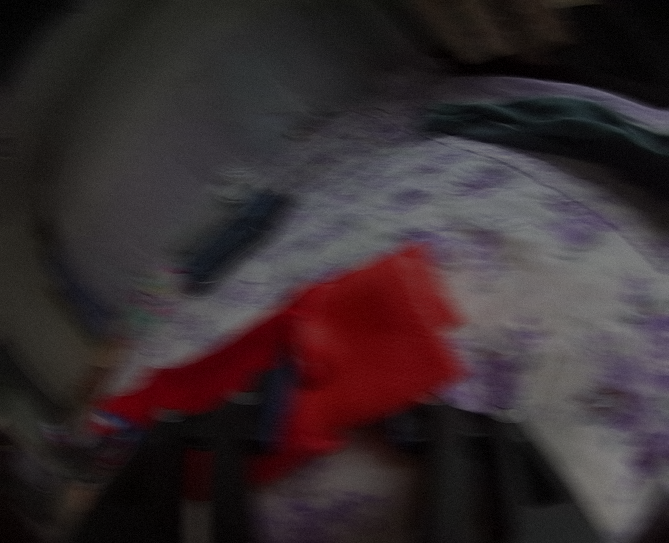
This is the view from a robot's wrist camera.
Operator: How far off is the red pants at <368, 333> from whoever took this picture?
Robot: 3.6 inches.
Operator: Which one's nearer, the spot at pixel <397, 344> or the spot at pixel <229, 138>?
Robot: The spot at pixel <397, 344>.
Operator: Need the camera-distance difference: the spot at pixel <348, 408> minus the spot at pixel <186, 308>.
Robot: -17.4 inches.
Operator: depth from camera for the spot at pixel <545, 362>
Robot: 2.6 inches.
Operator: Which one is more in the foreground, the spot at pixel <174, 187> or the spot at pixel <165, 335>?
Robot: The spot at pixel <165, 335>.
